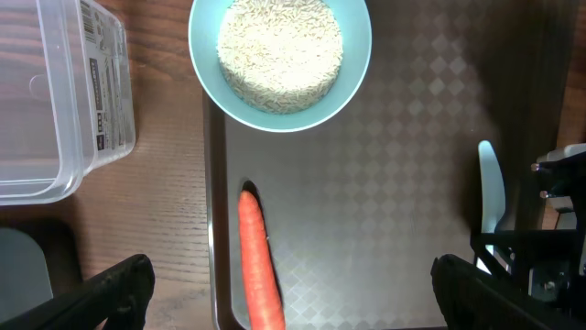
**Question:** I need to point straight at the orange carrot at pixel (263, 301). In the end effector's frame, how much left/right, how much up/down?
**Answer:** 2.7 centimetres left, 14.1 centimetres down

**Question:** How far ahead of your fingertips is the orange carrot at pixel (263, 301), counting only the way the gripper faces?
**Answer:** 10.3 centimetres

